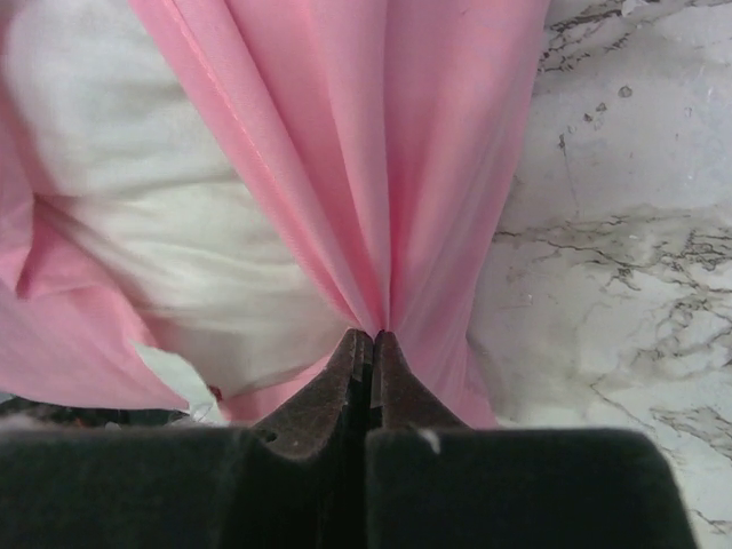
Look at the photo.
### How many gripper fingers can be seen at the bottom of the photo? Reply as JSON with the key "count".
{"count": 2}

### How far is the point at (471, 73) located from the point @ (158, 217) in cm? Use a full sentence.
The distance separating the point at (471, 73) and the point @ (158, 217) is roughly 10.9 centimetres.

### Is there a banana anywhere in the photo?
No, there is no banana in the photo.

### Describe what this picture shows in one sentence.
A dark two-fingered gripper is pinching a gathered piece of pink fabric, with off-white fabric beside it and a white marbled surface below.

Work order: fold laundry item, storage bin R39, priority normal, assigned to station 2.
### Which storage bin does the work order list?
Bin R39

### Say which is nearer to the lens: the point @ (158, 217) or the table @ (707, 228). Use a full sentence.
In the comparison between the point @ (158, 217) and the table @ (707, 228), the closer to the camera is the point @ (158, 217).

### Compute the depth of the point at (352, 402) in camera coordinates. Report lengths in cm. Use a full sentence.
From the look of it, the point at (352, 402) is 9.1 centimetres from the camera.

